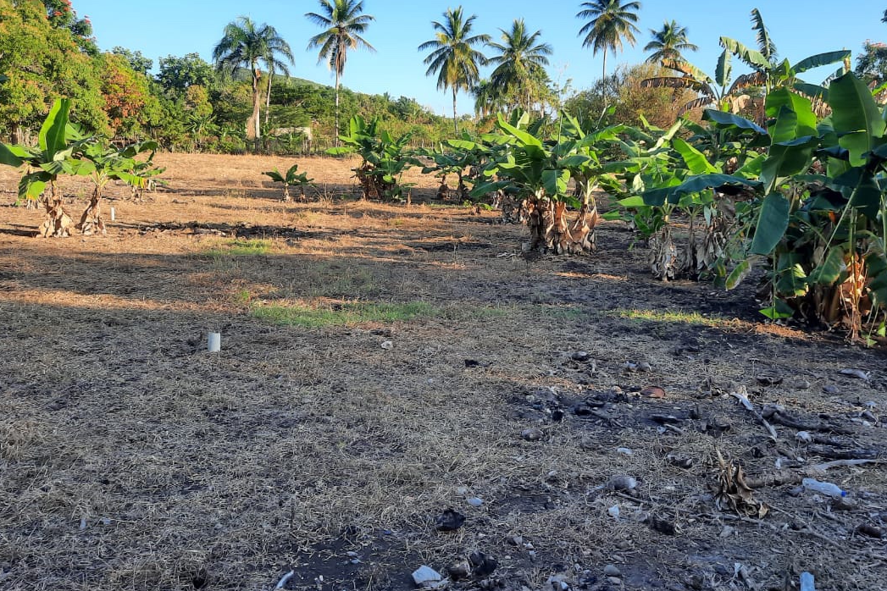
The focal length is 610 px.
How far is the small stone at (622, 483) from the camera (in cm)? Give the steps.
Opposite edges: (607, 481), (638, 486)
Real size ≈ 16.0 cm
Size in the image = √((638 - 607)² + (486 - 481)²) = 31 px
Depth = focal length × real size / size in the image = 610 × 16.0 / 31 = 314.8 cm
